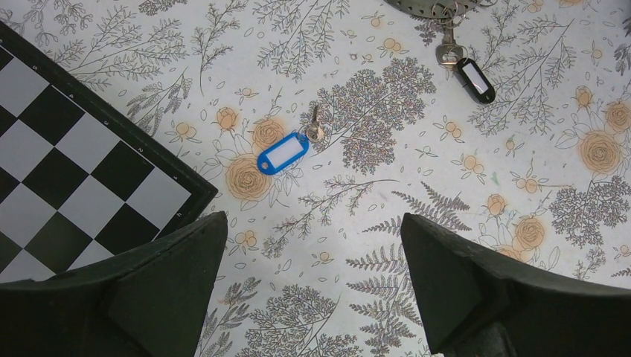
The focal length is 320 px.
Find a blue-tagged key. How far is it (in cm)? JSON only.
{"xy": [288, 150], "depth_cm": 27.6}
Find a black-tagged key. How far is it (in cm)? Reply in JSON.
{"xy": [469, 71], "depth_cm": 29.3}
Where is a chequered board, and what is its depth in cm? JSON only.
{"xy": [97, 195], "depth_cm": 24.5}
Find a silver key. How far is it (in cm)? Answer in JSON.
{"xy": [314, 132], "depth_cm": 28.0}
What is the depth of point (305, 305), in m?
0.27
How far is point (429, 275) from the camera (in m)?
0.12
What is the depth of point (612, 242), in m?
0.29
